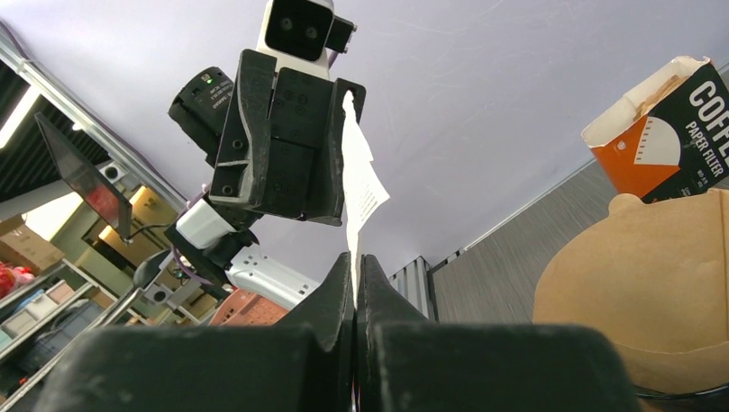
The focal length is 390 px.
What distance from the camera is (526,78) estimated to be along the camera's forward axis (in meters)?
0.696

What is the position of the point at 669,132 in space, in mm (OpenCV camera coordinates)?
(333, -80, 424)

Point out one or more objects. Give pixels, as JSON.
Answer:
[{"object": "white coffee filter", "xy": [360, 183]}]

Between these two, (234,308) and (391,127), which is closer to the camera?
(391,127)

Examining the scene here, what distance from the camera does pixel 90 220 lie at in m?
3.826

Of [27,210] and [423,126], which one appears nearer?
[423,126]

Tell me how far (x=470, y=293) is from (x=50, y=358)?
3.675 metres

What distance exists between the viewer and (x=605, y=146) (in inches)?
16.88

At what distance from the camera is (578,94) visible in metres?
0.700

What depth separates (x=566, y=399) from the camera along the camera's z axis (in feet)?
0.097

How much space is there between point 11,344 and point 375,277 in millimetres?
3898

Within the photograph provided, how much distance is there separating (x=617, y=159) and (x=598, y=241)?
27.5 centimetres

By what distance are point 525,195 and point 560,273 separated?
600 millimetres

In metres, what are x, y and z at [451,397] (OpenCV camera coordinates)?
(0.007, 0.015, 0.030)

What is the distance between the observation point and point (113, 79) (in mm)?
734

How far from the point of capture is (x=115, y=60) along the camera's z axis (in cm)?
72.1

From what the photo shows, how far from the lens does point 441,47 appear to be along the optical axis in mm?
687

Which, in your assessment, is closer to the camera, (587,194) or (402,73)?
(587,194)
